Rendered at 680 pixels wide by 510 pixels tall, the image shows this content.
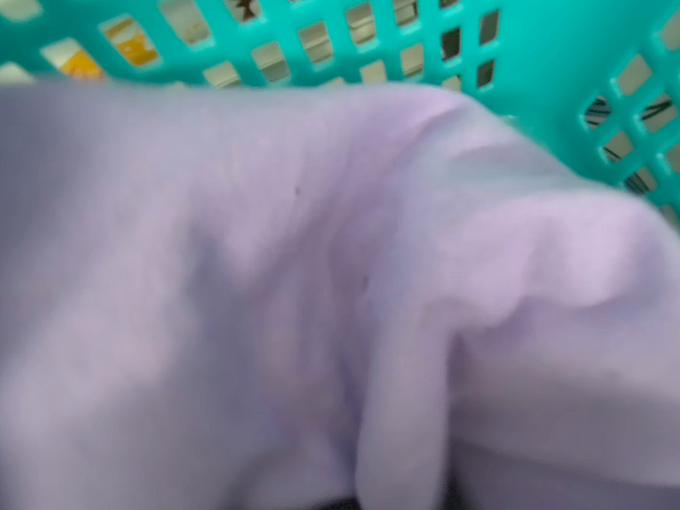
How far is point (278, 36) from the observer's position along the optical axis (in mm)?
90

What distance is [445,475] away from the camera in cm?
7.3

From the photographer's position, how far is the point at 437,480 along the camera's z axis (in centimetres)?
7.2

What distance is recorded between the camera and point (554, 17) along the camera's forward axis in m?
0.092

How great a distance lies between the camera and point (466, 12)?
91mm

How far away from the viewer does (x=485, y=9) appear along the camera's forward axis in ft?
0.298

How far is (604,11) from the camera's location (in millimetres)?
87

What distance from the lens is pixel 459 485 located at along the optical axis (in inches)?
2.80

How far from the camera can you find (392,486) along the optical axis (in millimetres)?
72
